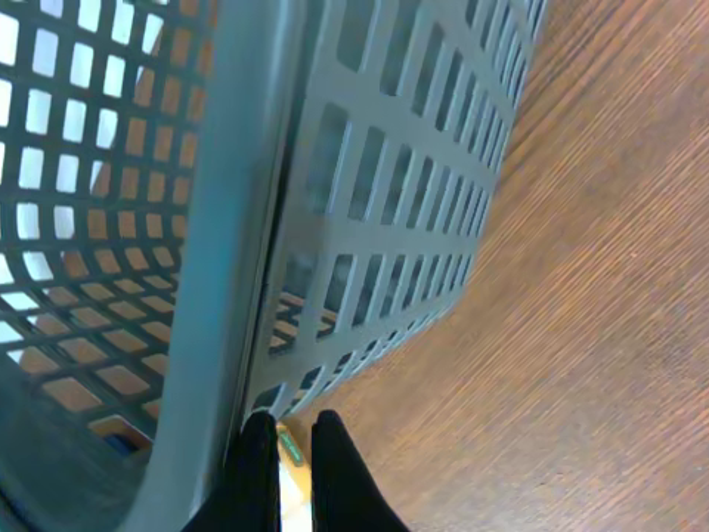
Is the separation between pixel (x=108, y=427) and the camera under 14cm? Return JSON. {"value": false}
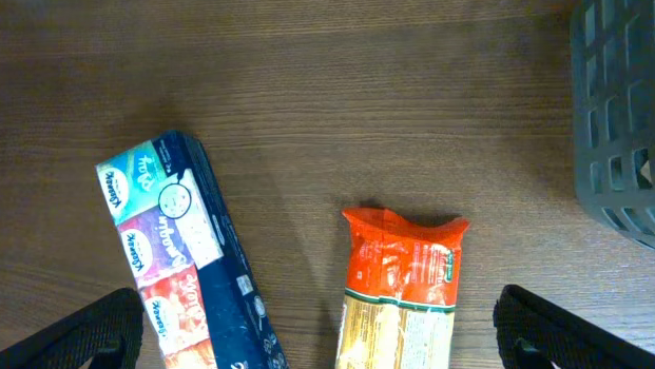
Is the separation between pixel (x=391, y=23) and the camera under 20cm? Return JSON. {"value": false}
